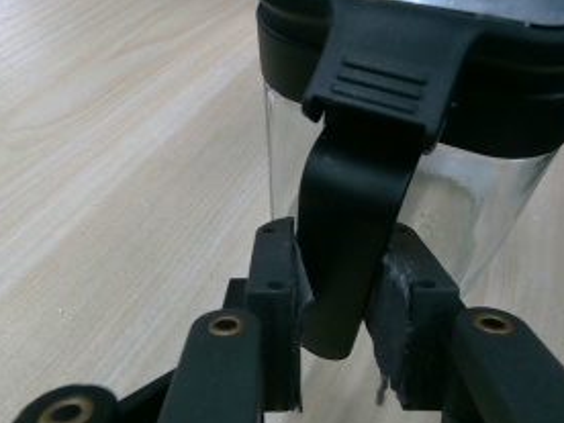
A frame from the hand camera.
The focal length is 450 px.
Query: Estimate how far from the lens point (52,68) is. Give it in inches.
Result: I'd say 9.3 inches.
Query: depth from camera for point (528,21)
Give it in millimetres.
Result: Maybe 72 millimetres.
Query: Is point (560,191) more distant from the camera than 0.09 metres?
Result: Yes.
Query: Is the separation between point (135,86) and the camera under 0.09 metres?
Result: No.
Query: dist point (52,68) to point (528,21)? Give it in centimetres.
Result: Just about 23.5 centimetres.
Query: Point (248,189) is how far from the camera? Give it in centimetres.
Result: I'd say 17.8 centimetres.
